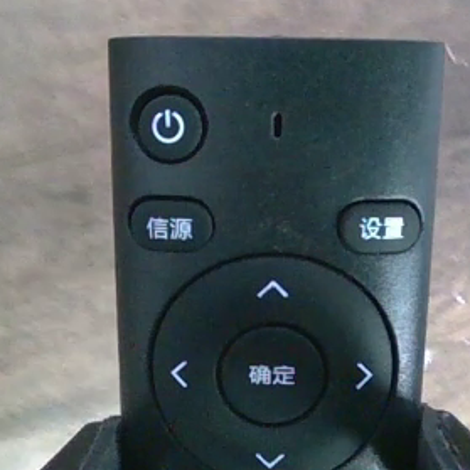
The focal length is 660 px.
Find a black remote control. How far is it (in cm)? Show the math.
Pixel: (277, 157)
Edges: (118, 325), (425, 325)
Span in pixels = 425 - 118 = 307 px
Real span ≈ 3.8 cm
Distance from the camera = focal length × real span / span in pixels = 660 × 3.8 / 307 = 8.2 cm
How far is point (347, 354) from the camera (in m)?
0.079
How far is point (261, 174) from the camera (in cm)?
7.5
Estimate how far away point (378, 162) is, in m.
0.076
